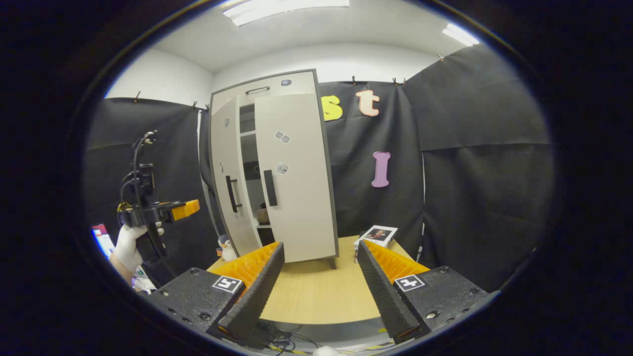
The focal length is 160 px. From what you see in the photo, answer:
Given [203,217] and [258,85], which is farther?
[203,217]

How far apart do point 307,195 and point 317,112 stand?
372 mm

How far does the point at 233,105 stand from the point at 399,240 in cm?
156.5

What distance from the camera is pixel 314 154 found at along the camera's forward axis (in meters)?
0.59

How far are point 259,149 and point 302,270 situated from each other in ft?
2.25

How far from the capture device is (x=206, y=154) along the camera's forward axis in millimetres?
1209

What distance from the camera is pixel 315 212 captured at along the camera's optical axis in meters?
0.62

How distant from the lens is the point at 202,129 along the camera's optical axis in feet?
3.87

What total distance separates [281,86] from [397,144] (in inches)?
38.00

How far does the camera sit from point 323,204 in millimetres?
623

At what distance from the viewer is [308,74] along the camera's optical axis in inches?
22.07

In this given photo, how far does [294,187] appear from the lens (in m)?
0.58

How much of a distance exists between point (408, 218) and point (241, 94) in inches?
58.77

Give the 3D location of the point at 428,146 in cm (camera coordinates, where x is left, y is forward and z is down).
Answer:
(-83.3, 93.6, -29.8)

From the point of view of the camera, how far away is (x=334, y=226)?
0.65 m

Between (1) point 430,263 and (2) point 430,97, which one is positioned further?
(1) point 430,263

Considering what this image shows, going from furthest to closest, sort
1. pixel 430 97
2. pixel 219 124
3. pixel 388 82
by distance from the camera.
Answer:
pixel 388 82 → pixel 430 97 → pixel 219 124

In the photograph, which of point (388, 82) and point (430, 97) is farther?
point (388, 82)

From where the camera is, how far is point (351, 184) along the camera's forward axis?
1166 mm

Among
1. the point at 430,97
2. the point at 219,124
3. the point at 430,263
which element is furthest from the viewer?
the point at 430,263

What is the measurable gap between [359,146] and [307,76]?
0.73 meters

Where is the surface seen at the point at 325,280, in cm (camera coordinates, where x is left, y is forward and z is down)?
(-4.1, 60.1, 52.2)

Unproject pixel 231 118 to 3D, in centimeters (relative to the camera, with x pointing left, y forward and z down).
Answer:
(32.4, 48.9, -27.0)
